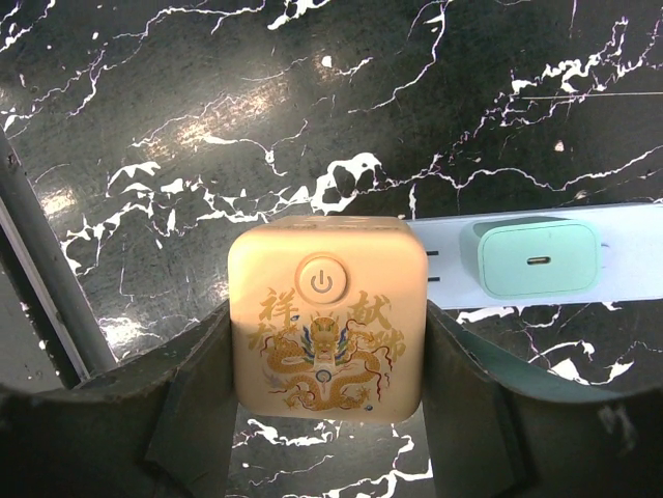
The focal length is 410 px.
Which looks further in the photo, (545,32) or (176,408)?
(545,32)

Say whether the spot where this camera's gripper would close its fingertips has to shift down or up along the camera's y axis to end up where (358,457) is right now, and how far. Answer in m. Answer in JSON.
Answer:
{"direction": "down", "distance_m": 0.106}

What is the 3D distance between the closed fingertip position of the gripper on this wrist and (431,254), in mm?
67

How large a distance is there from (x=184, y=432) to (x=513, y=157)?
0.634 ft

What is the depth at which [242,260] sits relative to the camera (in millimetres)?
113

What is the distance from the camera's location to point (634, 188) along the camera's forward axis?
0.20 m

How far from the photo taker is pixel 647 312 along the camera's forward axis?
21.0 cm

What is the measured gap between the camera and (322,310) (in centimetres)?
11.2

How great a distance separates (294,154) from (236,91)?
0.152ft

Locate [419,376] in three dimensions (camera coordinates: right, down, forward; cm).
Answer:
(2.4, 3.5, 11.4)

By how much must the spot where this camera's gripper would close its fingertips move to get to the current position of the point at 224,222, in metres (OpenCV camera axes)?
(-0.062, -0.037, 0.085)

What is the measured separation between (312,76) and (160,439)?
190mm

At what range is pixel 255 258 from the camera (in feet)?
0.37

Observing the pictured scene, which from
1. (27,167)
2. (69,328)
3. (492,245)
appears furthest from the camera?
(69,328)

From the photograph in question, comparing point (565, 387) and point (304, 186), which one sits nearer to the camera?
point (565, 387)

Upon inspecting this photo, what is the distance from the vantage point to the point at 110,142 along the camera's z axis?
23.5cm

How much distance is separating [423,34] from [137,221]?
190 mm

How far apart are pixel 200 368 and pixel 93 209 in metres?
0.20

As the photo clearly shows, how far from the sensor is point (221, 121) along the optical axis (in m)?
0.22

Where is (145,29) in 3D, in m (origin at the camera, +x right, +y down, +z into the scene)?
(-0.105, -0.123, 0.221)

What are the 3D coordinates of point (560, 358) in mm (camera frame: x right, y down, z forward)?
(124, 58, 221)

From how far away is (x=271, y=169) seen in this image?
225 mm

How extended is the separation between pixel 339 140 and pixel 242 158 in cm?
5.5

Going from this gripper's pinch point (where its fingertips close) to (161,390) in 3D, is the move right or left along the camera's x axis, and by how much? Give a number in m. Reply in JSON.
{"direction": "left", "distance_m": 0.030}

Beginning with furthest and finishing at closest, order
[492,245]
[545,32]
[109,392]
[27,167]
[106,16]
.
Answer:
[27,167]
[106,16]
[545,32]
[492,245]
[109,392]

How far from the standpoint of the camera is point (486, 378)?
0.249ft

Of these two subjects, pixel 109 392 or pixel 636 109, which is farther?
pixel 636 109
